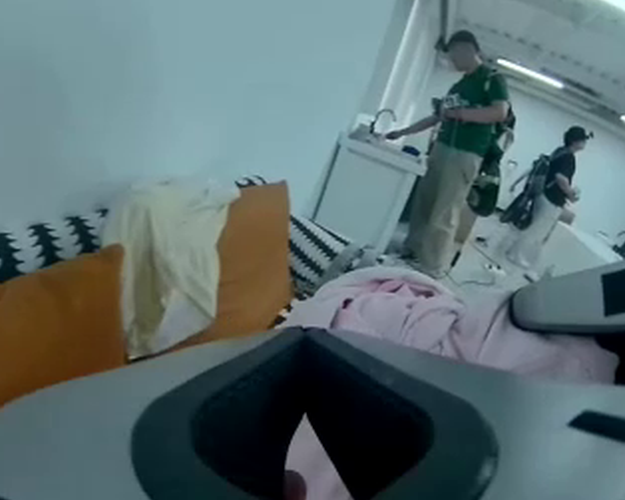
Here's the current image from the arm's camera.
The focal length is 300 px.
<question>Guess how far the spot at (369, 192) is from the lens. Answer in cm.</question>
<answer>The distance from the camera to the spot at (369, 192) is 165.3 centimeters.</answer>
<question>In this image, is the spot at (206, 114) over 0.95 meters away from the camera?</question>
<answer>No</answer>
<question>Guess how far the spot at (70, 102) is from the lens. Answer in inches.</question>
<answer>The spot at (70, 102) lies at roughly 13.3 inches from the camera.</answer>
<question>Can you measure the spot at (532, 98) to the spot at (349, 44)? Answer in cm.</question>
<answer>The vector from the spot at (532, 98) to the spot at (349, 44) has a length of 500.6 centimeters.</answer>
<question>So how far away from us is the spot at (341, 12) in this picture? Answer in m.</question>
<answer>The distance from the camera to the spot at (341, 12) is 0.924 meters.</answer>
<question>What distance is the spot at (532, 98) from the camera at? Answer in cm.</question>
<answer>From where the picture was taken, the spot at (532, 98) is about 414.2 centimeters away.</answer>
